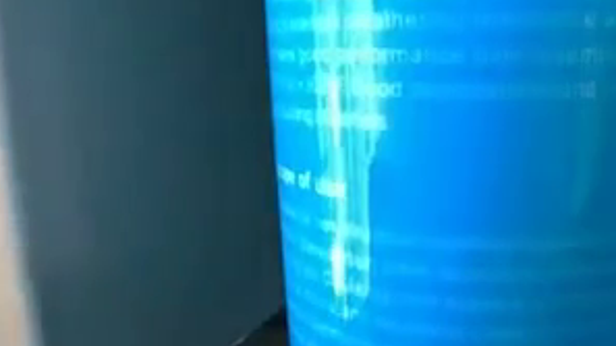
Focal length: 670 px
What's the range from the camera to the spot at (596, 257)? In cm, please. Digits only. 5.8
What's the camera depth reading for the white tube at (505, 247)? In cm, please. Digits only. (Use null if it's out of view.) null
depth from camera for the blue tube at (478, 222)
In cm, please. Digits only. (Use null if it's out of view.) 5.8
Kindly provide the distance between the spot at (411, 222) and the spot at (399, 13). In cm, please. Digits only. 1.8
